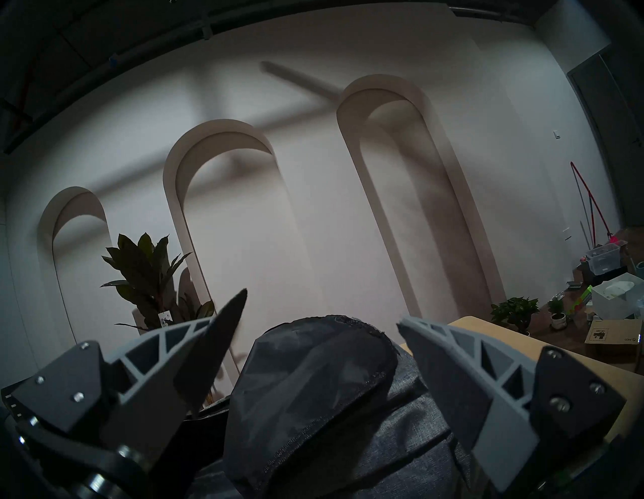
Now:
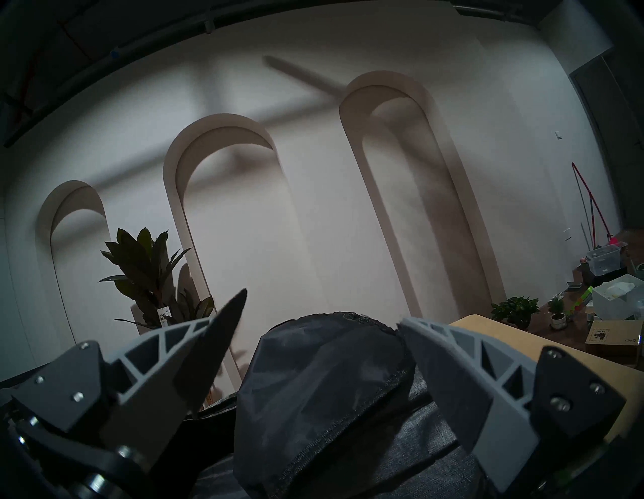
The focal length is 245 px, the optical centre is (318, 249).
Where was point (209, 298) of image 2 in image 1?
[210, 302]
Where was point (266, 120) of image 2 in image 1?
[264, 125]
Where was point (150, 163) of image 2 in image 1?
[150, 169]
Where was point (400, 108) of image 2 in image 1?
[397, 111]
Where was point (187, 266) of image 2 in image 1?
[188, 270]
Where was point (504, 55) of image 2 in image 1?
[501, 56]
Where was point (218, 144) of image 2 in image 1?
[217, 150]
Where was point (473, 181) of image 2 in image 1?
[471, 182]
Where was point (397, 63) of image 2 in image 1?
[394, 66]
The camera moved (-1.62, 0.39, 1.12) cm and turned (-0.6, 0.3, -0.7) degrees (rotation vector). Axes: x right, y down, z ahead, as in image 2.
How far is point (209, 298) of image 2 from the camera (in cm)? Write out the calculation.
In image 1: (210, 302)
Lens distortion: small
With the camera's turn undone = (210, 302) rotated by (0.6, -0.3, 0.7) degrees = (208, 298)
Parallax in x = 208 - 209 = -1 px, too small to triangulate
Depth by eye ~ 145.5 cm
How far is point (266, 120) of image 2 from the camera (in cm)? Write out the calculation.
In image 1: (264, 125)
Lens distortion: small
With the camera's turn undone = (264, 125) rotated by (0.6, -0.3, 0.7) degrees = (264, 121)
Parallax in x = 264 - 266 = -2 px, too small to triangulate
Depth by eye ~ 162.9 cm
